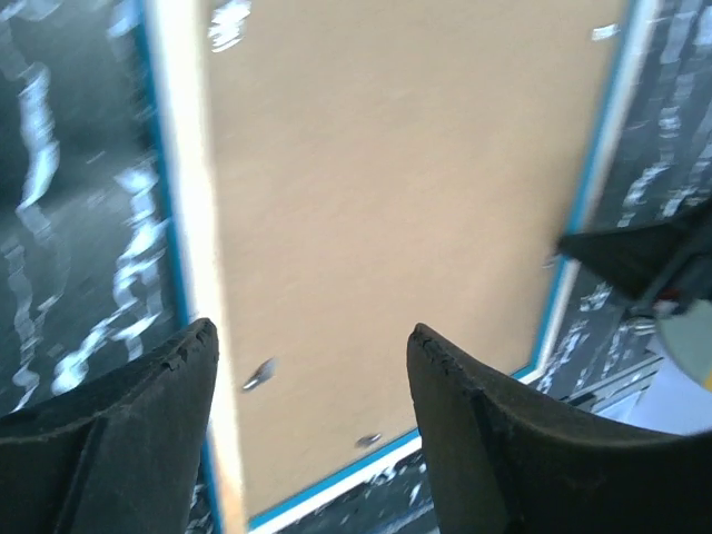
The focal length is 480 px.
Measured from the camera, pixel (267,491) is 32.5 cm away.
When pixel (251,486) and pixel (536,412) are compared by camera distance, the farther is pixel (251,486).
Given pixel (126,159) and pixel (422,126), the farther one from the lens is pixel (422,126).
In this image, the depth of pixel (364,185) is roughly 26.8 cm.
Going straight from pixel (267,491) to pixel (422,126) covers 25.9 cm.
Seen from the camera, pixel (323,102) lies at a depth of 23.1 cm.
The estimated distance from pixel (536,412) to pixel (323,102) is 18.8 cm.
